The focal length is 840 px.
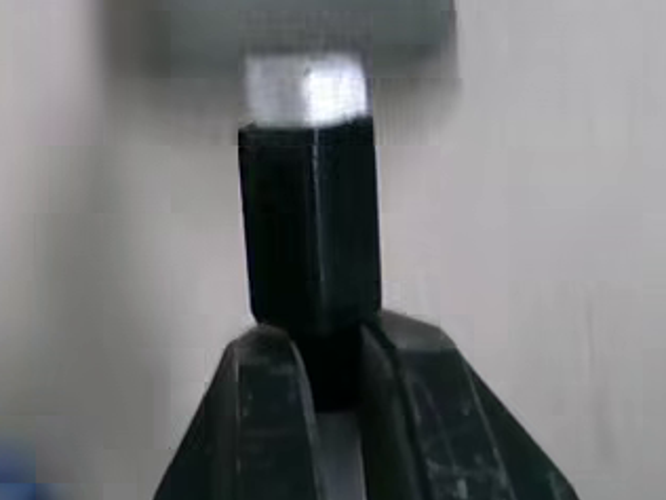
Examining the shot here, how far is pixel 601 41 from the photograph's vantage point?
0.575 feet

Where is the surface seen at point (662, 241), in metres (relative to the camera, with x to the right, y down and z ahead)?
(0.064, -0.002, 0.170)

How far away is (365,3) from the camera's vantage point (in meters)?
0.156

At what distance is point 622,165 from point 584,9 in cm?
3.3

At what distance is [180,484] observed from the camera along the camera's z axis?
70 millimetres

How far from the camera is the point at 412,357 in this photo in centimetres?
8.5

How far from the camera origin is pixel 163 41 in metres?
0.155

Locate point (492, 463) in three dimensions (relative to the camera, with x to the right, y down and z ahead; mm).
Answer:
(13, 18, 71)

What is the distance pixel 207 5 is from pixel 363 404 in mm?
89

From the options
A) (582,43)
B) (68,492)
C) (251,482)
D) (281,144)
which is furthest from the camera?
(582,43)

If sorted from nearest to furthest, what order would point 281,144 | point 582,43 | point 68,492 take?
point 281,144 < point 68,492 < point 582,43

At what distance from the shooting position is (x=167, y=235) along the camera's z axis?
154 millimetres

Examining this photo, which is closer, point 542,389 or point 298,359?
point 298,359

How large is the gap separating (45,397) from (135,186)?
0.140 ft

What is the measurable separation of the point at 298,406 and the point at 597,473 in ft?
0.342

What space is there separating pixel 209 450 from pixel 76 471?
8.4cm

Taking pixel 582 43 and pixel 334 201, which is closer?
pixel 334 201

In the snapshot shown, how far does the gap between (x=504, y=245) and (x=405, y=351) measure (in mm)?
84

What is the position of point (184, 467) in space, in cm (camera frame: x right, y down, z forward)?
(-1.3, 1.9, 7.2)

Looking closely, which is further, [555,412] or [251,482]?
[555,412]

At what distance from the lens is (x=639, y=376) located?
0.165 m

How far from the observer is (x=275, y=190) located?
0.095 metres

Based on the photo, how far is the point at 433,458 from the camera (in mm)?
70
